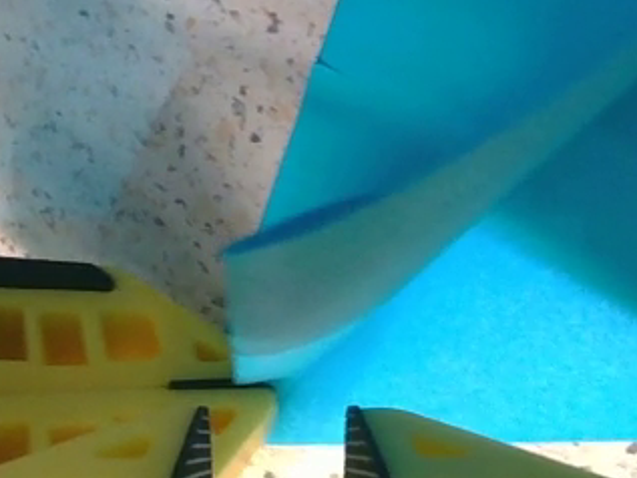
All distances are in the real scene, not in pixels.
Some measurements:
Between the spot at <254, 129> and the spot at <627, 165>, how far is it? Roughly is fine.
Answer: 64 mm
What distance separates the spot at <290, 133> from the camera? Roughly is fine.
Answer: 137 mm
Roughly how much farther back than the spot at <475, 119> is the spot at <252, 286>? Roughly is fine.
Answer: 36 mm
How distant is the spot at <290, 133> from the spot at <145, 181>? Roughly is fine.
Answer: 41 mm
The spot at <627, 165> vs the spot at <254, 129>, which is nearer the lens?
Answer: The spot at <627, 165>
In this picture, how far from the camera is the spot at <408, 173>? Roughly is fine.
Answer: 126 mm
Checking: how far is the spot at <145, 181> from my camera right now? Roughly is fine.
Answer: 163 mm
